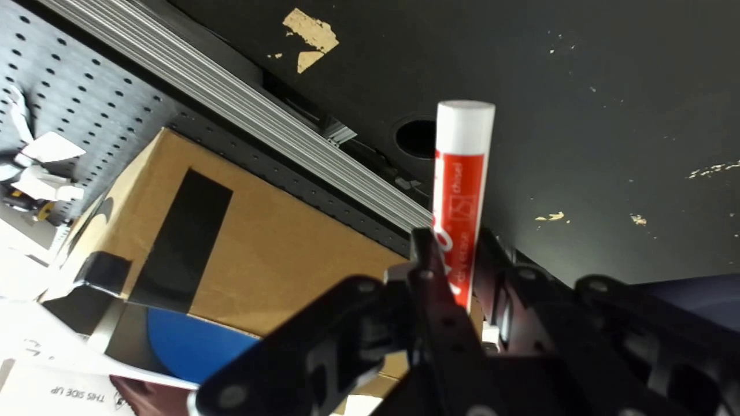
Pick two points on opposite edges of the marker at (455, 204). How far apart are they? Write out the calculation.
Actual size ≈ 1.7 cm
Edge pixels: (432, 202), (482, 208)
Size in pixels = sqrt((482 - 432)^2 + (208 - 202)^2) = 50 px
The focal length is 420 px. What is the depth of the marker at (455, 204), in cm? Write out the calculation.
Distance = focal length * actual size / size in pixels = 420 * 1.7 / 50 = 14.3 cm
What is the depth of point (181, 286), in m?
0.374
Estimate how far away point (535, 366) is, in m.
0.092
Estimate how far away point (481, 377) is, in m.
0.078
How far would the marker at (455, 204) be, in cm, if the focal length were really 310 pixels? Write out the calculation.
Distance = focal length * actual size / size in pixels = 310 * 1.7 / 50 = 10.5 cm
